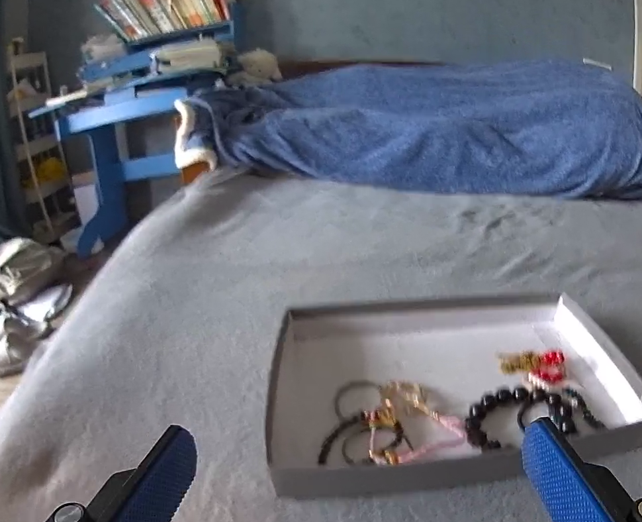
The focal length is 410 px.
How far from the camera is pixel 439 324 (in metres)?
0.39

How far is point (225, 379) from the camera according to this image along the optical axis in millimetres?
347

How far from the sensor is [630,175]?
81.3 cm

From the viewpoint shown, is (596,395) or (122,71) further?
(122,71)

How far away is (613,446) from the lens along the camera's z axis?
0.707 ft

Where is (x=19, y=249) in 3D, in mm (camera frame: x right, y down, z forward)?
(-1187, -90, 1284)

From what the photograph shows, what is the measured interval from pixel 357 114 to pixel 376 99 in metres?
0.14

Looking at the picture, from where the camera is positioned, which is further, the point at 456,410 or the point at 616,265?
the point at 616,265

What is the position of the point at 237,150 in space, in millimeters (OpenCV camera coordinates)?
(-218, -287, 1016)

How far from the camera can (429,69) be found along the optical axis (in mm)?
1192

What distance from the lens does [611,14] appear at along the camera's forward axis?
4.471 feet

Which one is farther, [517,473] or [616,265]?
[616,265]

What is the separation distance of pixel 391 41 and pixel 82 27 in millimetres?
1517

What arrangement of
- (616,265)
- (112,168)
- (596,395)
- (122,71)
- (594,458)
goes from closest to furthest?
(594,458)
(596,395)
(616,265)
(122,71)
(112,168)

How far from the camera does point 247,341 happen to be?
40.0cm

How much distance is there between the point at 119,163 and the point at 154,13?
733 mm

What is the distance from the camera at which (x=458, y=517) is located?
0.20 meters

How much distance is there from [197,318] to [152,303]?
0.07 metres

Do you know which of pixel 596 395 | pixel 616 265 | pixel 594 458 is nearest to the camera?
pixel 594 458

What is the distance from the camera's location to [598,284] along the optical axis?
471mm

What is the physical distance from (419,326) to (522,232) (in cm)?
38.1

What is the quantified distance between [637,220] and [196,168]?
1113mm

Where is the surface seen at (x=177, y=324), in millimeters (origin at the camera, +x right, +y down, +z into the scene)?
(-160, 67, 430)
